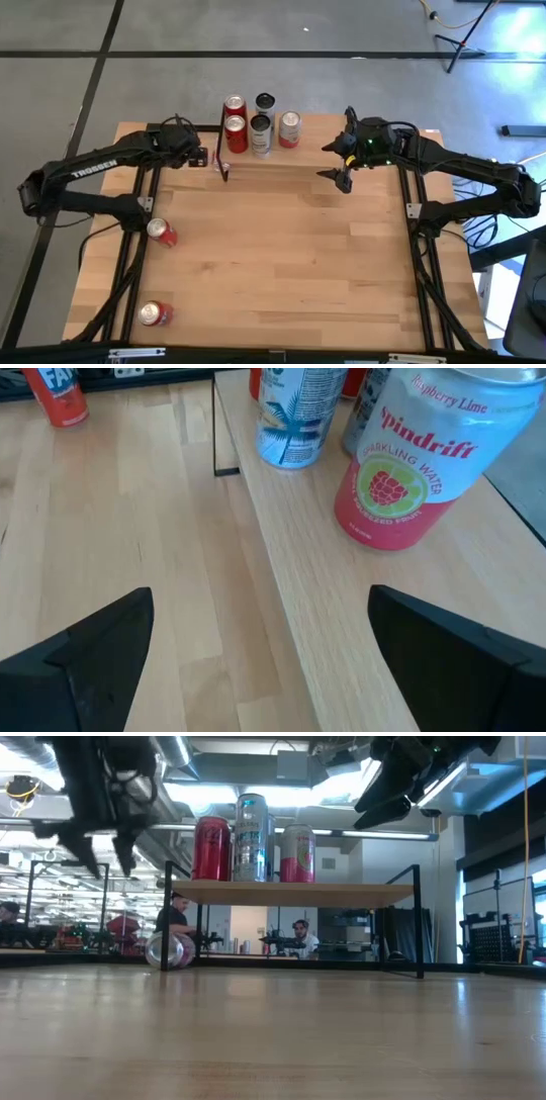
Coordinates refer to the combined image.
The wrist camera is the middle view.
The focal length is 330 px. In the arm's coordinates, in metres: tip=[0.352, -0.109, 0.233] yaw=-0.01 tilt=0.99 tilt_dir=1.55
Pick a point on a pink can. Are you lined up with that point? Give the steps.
Pink can: pixel (415, 460)
Going straight down, the gripper lands at: (234, 721)
Offset right in the picture ≈ 0.083 m
Offset up in the picture ≈ 0.083 m
Picture right, in the arm's axes = (cos(yaw), sin(yaw)) = (cos(-0.01), sin(-0.01)) = (1.000, -0.010)
Picture up, in the arm's axes = (-sin(yaw), cos(yaw)) = (0.010, 1.000)
Move = offset right · picture right + offset up · picture up = 0.083 · (1.000, -0.010) + 0.083 · (0.010, 1.000) = (0.084, 0.082) m
New position = tip + move = (0.352, -0.109) + (0.084, 0.082) = (0.436, -0.027) m
Distance to move = √(0.084² + 0.082²) = 0.117 m
Lined up (within 0.02 m)? 0.117 ≥ 0.02, so no
